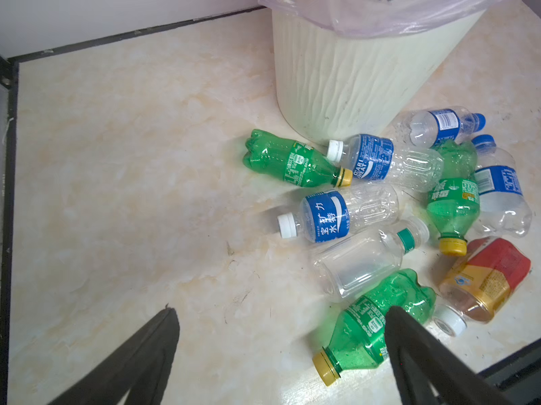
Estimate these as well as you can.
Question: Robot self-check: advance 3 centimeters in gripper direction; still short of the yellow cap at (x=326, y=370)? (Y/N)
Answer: Y.

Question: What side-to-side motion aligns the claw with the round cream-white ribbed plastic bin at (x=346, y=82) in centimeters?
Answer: Roughly 7.9 centimeters right for the round cream-white ribbed plastic bin at (x=346, y=82).

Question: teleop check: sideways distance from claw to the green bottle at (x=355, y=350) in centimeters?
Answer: I'd say 8.5 centimeters right.

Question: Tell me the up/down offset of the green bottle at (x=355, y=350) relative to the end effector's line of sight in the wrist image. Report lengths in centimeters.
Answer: Moving 16.9 centimeters down aligns it.

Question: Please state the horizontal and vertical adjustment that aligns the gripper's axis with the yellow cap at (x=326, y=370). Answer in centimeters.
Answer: Aligning the claw with the yellow cap at (x=326, y=370) in the end effector's frame takes 5.3 centimeters right and 18.6 centimeters down.

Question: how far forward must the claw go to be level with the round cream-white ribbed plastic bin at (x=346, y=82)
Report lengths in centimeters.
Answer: The round cream-white ribbed plastic bin at (x=346, y=82): 22.0 centimeters.

